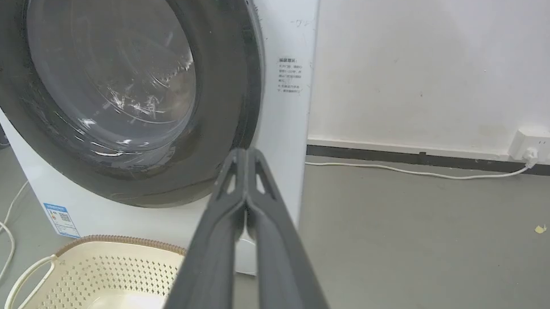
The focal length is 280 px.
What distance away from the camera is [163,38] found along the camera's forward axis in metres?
0.390

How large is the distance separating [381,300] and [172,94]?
0.589m

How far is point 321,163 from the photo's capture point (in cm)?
103.3

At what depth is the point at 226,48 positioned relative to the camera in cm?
31.6

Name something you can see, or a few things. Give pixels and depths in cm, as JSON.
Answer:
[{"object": "wall socket", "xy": [532, 142], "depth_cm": 90.8}]

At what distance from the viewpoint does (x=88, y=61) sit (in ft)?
1.432

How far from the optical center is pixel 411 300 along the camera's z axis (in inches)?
24.41

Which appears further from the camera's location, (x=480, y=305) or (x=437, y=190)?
(x=437, y=190)

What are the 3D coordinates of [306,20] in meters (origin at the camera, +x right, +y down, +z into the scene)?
(0.036, -0.158, 0.327)

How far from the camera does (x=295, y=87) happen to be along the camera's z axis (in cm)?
37.2

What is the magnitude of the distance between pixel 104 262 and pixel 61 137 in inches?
10.82

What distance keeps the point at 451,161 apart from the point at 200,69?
3.097 feet

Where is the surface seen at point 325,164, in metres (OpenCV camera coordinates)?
(0.176, 0.034, 1.023)

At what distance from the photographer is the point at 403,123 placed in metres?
0.953

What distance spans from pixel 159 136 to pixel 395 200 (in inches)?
27.80

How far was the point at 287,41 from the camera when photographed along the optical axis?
34.2 cm

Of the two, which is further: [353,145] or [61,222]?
[353,145]

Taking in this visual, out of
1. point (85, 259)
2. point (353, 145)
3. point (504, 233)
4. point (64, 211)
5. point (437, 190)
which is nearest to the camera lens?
point (85, 259)
